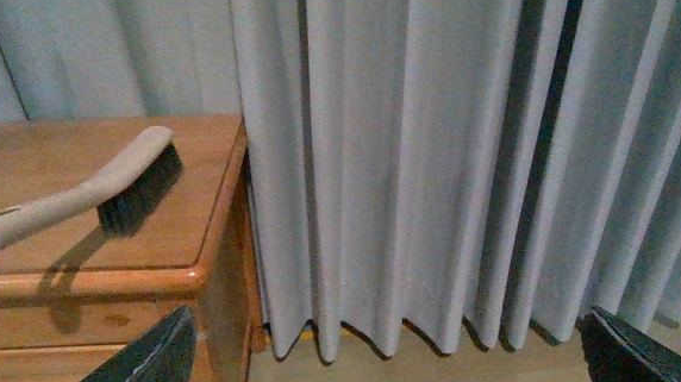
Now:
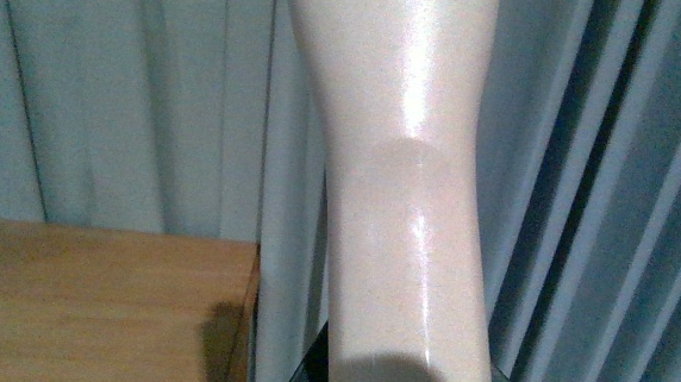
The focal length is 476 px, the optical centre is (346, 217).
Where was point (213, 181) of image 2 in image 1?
[187, 53]
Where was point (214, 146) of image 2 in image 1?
[181, 13]
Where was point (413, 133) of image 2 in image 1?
out of view
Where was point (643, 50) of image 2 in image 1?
out of view
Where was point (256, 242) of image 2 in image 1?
[240, 111]
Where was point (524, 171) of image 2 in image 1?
out of view
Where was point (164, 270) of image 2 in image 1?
hidden
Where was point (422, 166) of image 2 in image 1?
out of view
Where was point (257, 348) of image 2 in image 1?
[258, 220]
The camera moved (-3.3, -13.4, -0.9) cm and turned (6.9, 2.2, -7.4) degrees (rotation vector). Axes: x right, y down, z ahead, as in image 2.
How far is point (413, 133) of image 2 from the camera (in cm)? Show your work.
In image 1: out of view, so can't triangulate
Estimated depth ≈ 7.1 cm
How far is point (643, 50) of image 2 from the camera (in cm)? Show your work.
In image 1: out of view, so can't triangulate
Estimated depth ≈ 61.8 cm
